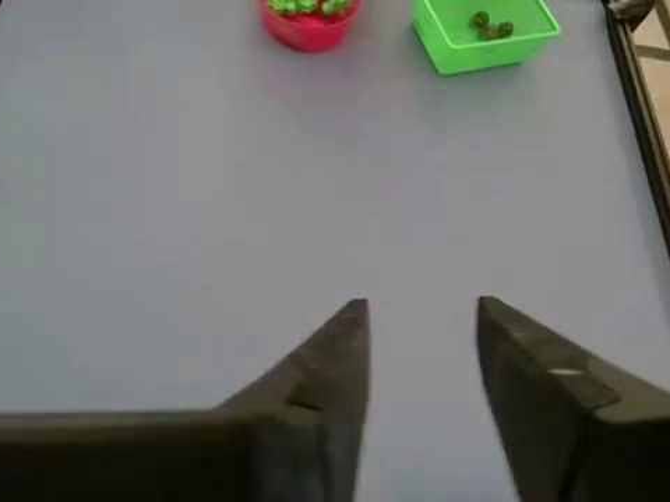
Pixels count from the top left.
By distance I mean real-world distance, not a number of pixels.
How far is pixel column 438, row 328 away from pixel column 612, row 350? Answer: about 7.0 inches
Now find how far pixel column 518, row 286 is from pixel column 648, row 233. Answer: about 7.2 inches
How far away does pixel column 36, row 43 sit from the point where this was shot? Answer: about 18.6 inches
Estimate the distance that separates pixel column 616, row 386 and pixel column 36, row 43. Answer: about 22.6 inches
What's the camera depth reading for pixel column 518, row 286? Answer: about 17.1 inches
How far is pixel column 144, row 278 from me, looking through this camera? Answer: about 15.6 inches
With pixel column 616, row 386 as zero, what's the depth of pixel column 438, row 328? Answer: about 13.7 inches
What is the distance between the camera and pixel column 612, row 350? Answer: about 16.5 inches
